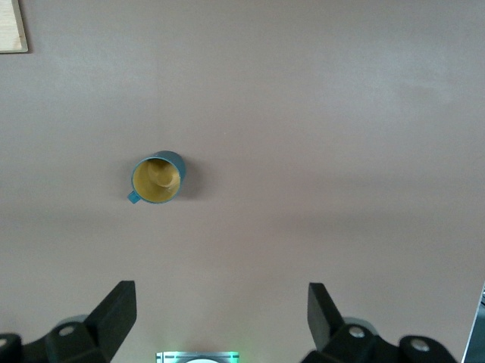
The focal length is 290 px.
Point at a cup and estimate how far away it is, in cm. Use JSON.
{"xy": [157, 177], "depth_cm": 58.0}
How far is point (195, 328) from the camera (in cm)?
68.1
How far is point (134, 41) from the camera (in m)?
0.517
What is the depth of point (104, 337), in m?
0.116
